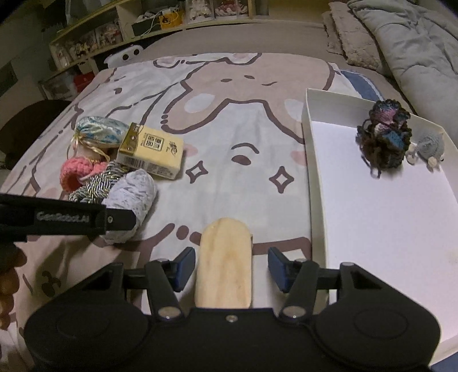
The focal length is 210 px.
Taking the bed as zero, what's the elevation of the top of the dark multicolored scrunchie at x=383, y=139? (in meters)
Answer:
0.078 m
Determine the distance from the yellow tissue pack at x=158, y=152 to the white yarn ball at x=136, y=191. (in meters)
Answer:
0.058 m
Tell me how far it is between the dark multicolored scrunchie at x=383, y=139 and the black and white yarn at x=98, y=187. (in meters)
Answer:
0.324 m
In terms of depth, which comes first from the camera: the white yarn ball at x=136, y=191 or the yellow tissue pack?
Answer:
The white yarn ball
